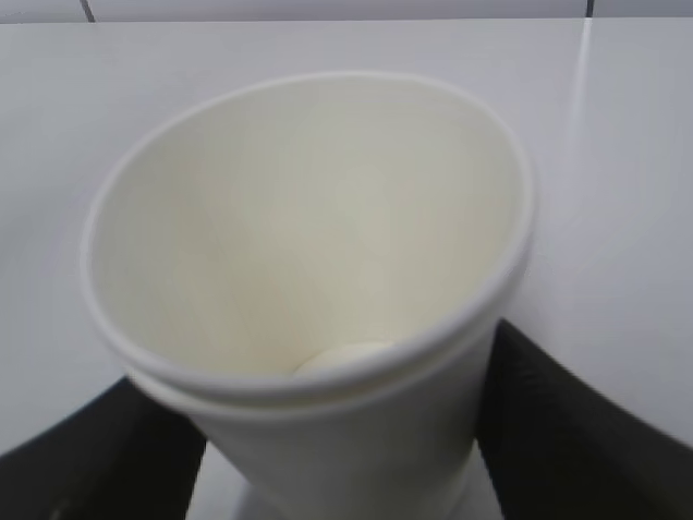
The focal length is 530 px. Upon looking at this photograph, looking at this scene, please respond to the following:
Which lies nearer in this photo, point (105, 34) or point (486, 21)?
point (486, 21)

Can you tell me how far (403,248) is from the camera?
12.9 cm

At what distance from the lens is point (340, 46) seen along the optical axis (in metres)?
0.346

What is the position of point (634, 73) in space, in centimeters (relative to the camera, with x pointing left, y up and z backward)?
(-14.4, 9.3, -26.5)

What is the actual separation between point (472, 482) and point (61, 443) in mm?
96

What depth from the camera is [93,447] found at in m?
0.075

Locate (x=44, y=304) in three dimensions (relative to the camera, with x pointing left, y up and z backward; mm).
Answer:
(115, -17, -206)

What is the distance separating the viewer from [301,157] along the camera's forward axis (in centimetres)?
12.0

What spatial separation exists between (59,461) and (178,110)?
0.895 ft

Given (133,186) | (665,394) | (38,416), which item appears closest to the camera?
(133,186)

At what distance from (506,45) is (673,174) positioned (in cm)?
14.4

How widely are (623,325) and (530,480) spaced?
0.087 m

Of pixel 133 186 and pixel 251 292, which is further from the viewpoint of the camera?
pixel 251 292

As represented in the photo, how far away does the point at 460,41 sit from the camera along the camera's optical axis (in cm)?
32.3

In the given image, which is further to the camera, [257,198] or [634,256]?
[634,256]

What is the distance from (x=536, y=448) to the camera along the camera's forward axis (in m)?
0.089

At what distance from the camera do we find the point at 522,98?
10.37 inches

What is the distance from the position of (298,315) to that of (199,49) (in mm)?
299

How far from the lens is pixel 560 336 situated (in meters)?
0.161

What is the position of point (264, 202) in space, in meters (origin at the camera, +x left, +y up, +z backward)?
(0.019, 0.013, -0.124)

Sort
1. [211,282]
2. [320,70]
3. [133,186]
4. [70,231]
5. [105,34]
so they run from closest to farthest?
[133,186] → [211,282] → [70,231] → [320,70] → [105,34]

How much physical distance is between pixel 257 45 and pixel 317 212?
0.281m

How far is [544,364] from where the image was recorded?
9.3 cm
